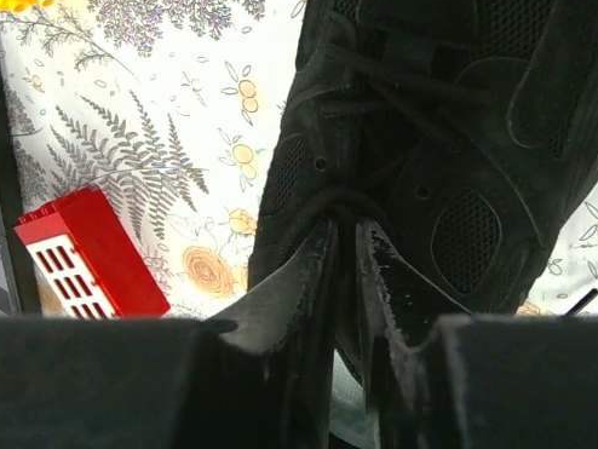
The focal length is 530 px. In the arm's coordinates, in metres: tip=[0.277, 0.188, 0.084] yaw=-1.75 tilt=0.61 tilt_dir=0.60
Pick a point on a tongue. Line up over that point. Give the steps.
Tongue: at (418, 4)
Going straight down, the gripper lands at: (438, 129)
Error right in the picture ~ 0.015 m (as if seen from straight overhead; perspective puts the point's pixel left of the landing spot)
Error up in the picture ~ 0.062 m
Picture right, in the arm's axes = (cos(yaw), sin(yaw)) = (cos(-1.75), sin(-1.75)) = (-0.178, -0.984)
Picture up, in the arm's axes = (-sin(yaw), cos(yaw)) = (0.984, -0.178)
Move = error right * picture right + error up * picture up = 0.015 * (-0.178, -0.984) + 0.062 * (0.984, -0.178) = (0.058, -0.026) m
Goal = tip + move = (0.277, 0.188) + (0.058, -0.026) = (0.335, 0.162) m
Length of the move = sqrt(0.058**2 + (-0.026)**2) = 0.064 m
Lined up already (within 0.02 m)? 0.064 >= 0.02, so no
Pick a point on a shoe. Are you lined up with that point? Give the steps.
Shoe: at (489, 18)
Going straight down, the gripper lands at: (438, 129)
Error right in the picture ~ 0.031 m
Error up in the picture ~ 0.058 m
Picture right, in the arm's axes = (cos(yaw), sin(yaw)) = (cos(-1.75), sin(-1.75)) = (-0.178, -0.984)
Picture up, in the arm's axes = (-sin(yaw), cos(yaw)) = (0.984, -0.178)
Move = error right * picture right + error up * picture up = 0.031 * (-0.178, -0.984) + 0.058 * (0.984, -0.178) = (0.052, -0.041) m
Goal = tip + move = (0.277, 0.188) + (0.052, -0.041) = (0.329, 0.147) m
Length of the move = sqrt(0.052**2 + (-0.041)**2) = 0.066 m
Lined up (within 0.02 m)? 0.066 >= 0.02, so no
